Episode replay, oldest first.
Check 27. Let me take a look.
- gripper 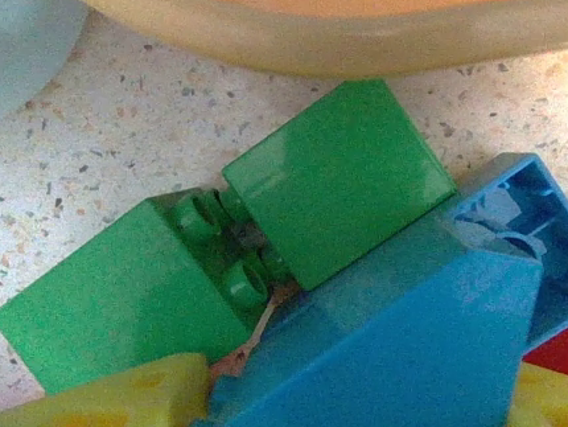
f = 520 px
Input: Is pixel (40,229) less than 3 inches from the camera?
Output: No
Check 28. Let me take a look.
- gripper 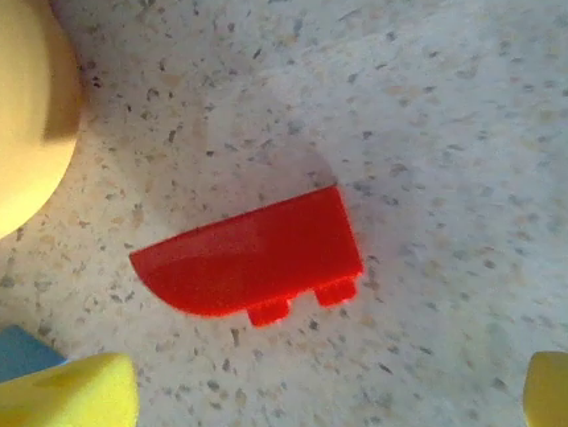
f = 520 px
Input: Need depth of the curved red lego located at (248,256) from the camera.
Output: 4.3 inches
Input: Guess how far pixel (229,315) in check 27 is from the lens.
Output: 3.7 inches
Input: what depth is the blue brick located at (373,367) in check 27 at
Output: 2.7 inches
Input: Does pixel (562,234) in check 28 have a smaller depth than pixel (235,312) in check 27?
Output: No
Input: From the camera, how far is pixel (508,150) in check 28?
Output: 5.2 inches
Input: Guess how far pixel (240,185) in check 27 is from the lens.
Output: 4.2 inches
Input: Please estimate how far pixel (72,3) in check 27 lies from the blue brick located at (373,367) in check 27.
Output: 3.6 inches
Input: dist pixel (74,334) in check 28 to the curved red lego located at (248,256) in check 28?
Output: 2.8 inches
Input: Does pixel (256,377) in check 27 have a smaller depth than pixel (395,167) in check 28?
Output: Yes
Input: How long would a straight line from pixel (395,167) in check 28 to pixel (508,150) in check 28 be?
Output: 1.2 inches
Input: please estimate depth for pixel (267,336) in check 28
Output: 5.7 inches
